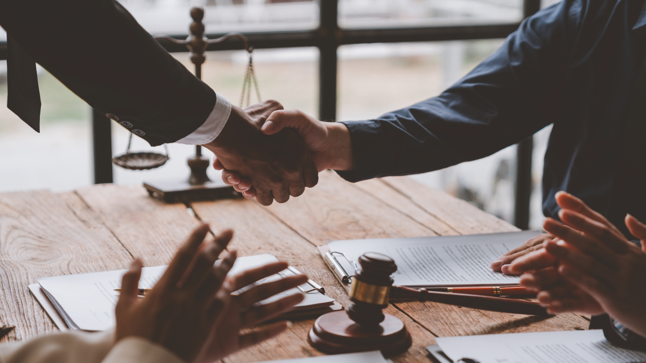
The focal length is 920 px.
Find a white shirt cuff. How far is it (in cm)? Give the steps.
Position in the image: (210, 124)
Endpoints: (192, 144), (230, 102)
Apparent size = √((230 − 192)² + (144 − 102)²) = 57 px
Actual size ≈ 7.6 cm
Distance from the camera = focal length × actual size / apparent size = 920 × 7.6 / 57 = 122.7 cm
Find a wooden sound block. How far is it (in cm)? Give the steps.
Position in the image: (358, 334)
Endpoints: (310, 332), (412, 341)
Apparent size = √((412 − 310)² + (341 − 332)²) = 102 px
Actual size ≈ 10.1 cm
Distance from the camera = focal length × actual size / apparent size = 920 × 10.1 / 102 = 91.1 cm
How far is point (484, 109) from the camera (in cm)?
132.7
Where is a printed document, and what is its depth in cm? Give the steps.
Position in the image: (103, 297)
Endpoints: (48, 297), (332, 299)
Apparent size = √((332 − 48)² + (299 − 297)²) = 284 px
Actual size ≈ 30.8 cm
Distance from the camera = focal length × actual size / apparent size = 920 × 30.8 / 284 = 99.8 cm
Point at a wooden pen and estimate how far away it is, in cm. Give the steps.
Position in the image: (488, 290)
Endpoints: (426, 289), (535, 292)
Apparent size = √((535 − 426)² + (292 − 289)²) = 109 px
Actual size ≈ 12.0 cm
Distance from the camera = focal length × actual size / apparent size = 920 × 12.0 / 109 = 101.3 cm
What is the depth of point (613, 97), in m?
1.25
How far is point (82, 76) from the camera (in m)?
1.16
